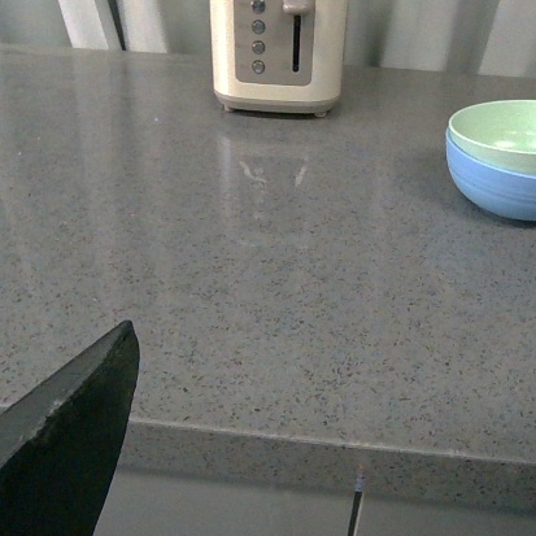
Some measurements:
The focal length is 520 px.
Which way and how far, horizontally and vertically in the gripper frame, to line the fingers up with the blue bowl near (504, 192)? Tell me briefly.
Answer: Move 14.6 centimeters right and 10.1 centimeters down.
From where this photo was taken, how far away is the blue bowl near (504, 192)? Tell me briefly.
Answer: Estimated at 39.3 centimeters.
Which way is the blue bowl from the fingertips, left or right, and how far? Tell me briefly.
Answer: 14.6 centimeters right or so.
